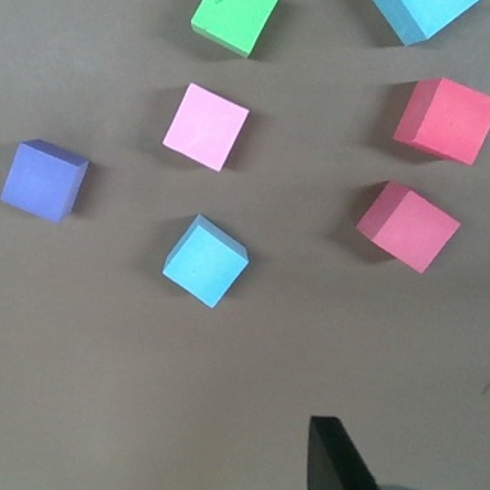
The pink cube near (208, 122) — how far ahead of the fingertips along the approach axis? 38.8 centimeters.
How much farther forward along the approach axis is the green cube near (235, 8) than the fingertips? 37.3 centimeters.
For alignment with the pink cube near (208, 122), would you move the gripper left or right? Right.
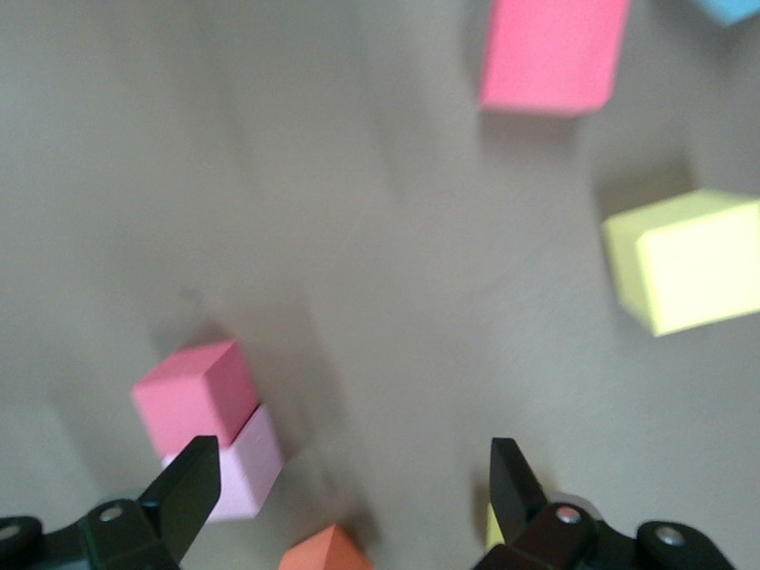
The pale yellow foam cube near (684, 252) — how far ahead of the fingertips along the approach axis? 9.2 centimeters.
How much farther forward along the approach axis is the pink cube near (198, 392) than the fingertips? 16.0 centimeters.
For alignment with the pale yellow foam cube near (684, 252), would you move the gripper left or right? Right.
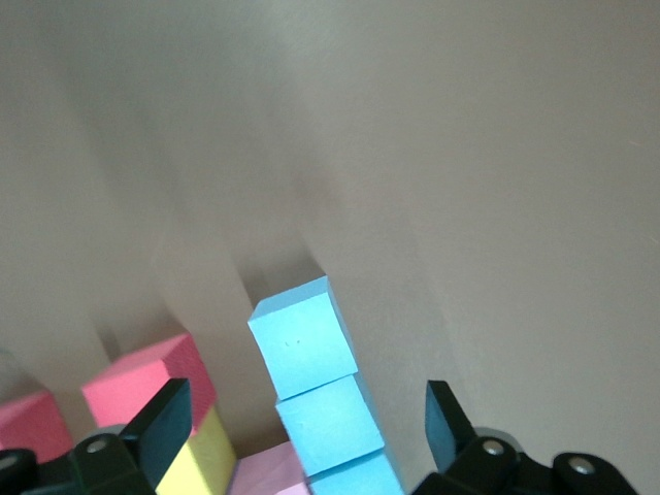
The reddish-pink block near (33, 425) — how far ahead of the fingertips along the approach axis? 13.7 centimeters.
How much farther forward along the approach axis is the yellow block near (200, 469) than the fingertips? 10.8 centimeters.
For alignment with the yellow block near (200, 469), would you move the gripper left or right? Left.
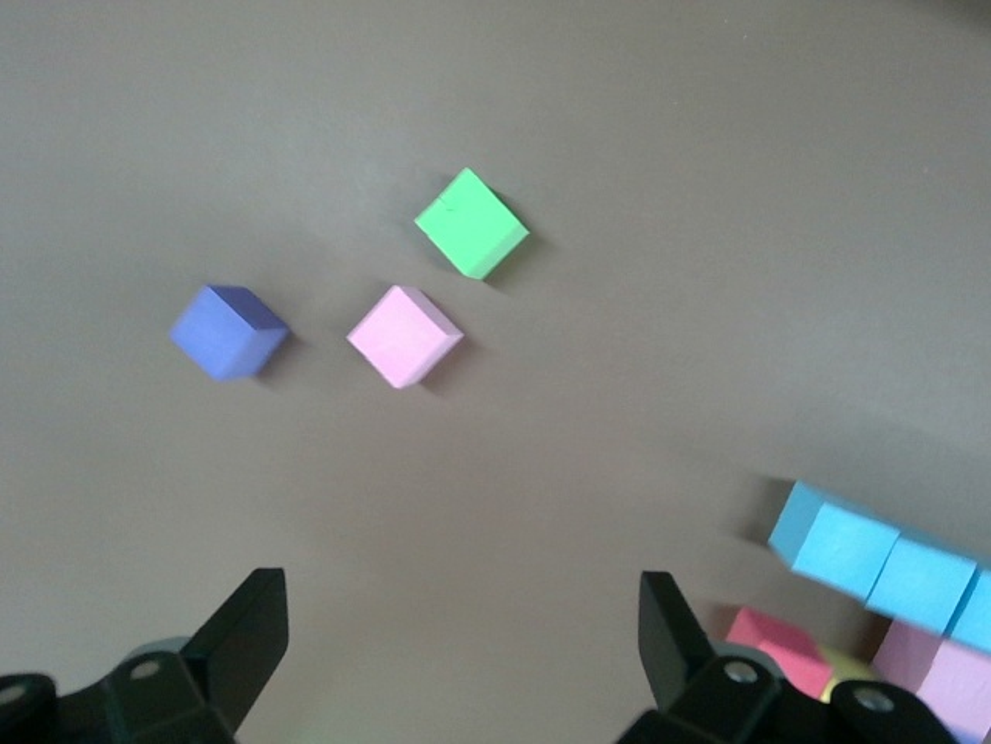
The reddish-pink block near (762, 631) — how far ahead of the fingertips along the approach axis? 31.9 centimeters.
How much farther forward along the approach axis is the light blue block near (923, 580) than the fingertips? 27.4 centimeters.
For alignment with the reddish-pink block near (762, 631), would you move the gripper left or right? Right.
